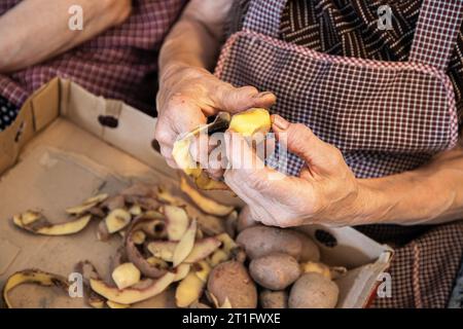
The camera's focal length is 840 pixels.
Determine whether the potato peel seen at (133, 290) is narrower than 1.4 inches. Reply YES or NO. YES
